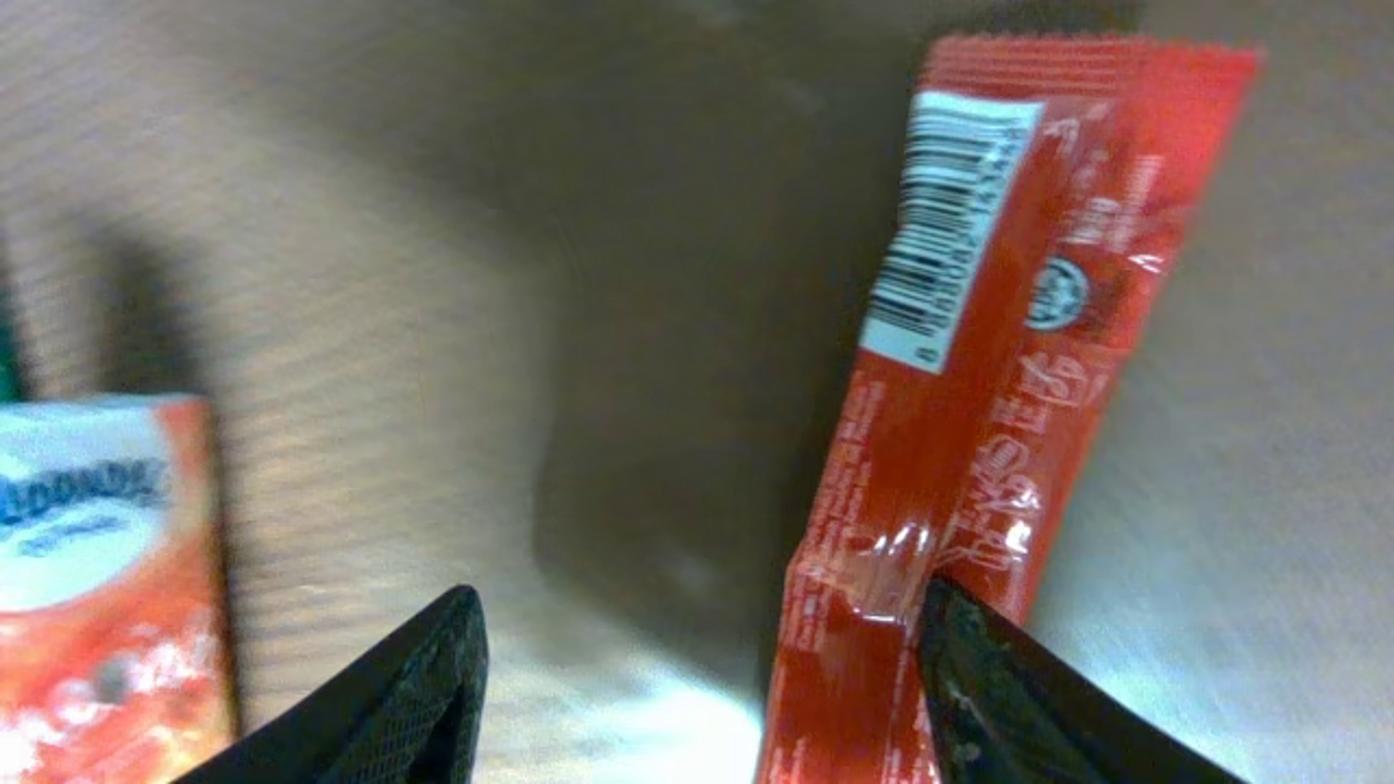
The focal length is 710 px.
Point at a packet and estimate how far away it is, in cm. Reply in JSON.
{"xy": [985, 373], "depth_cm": 8.7}
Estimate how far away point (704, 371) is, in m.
0.105
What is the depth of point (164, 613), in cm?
11.3
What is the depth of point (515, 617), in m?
0.117
